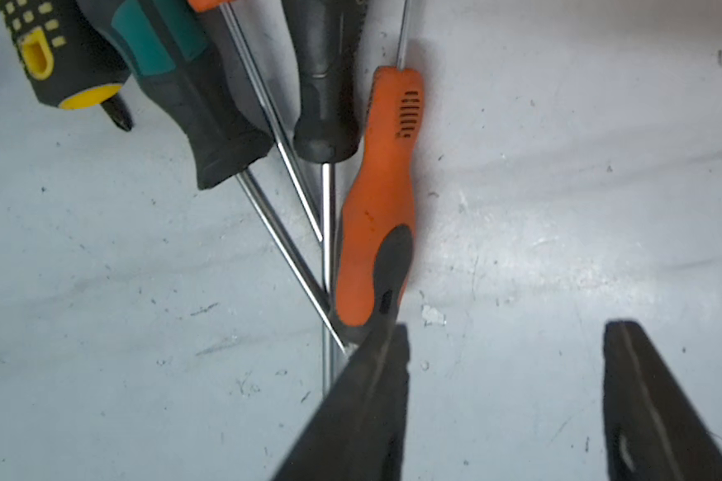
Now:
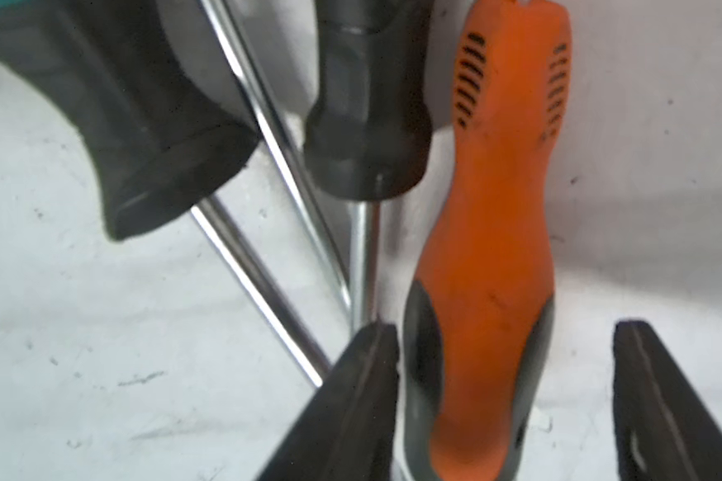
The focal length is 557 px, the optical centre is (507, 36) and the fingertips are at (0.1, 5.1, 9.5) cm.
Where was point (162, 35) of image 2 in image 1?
[228, 90]
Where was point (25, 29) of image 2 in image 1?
[169, 84]
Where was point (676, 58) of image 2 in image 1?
[482, 86]
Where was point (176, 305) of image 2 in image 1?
[227, 255]
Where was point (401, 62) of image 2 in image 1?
[340, 90]
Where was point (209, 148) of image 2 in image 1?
[248, 140]
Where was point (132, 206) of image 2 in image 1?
[211, 167]
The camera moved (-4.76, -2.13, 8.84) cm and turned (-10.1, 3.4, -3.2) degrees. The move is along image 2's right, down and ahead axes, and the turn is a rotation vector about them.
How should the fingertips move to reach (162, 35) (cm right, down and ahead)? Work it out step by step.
Same point in image 1: (228, 90)
Lens distortion: small, but non-square pixels can throw off triangulation
Depth by eye ≈ 9.2 cm
Right of the camera = (x - centre x) * depth / focal length = (162 - 507) * 9.2 / 557 = -5.7 cm
Down from the camera = (y - centre y) * depth / focal length = (35 - 36) * 9.2 / 557 = 0.0 cm
From the fingertips = (right, down, depth) - fingertips = (-5.7, 0.0, 9.2) - (0.1, 5.1, 9.5) = (-5.8, -5.1, -0.3) cm
Is that point where the fingertips would close? no
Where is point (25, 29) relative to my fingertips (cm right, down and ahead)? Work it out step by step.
Same point in image 1: (169, 84)
Lens distortion: small
With the camera's turn undone = (169, 84) rotated by (10.1, -3.4, 3.2) degrees = (121, -35)
Parallax in x = 121 - 25 = 96 px
Pixels from centre = 121 - 507 = -386 px
Depth = (focal length * move right - pixels from centre * move ahead) / parallax = (557 * (-4.76) - (-386) * 8.84) / 96 = (-2651.32 - (-3412.24)) / 96 = 760.92 / 96 = 7.9 cm
Right of the camera = (x - centre x) * depth / focal length = (25 - 507) * 7.9 / 557 = -6.8 cm
Down from the camera = (y - centre y) * depth / focal length = (29 - 36) * 7.9 / 557 = -0.1 cm
From the fingertips = (right, down, depth) - fingertips = (-6.8, -0.1, 7.9) - (0.1, 5.1, 9.5) = (-6.9, -5.2, -1.6) cm
Is that point where the fingertips would close? no
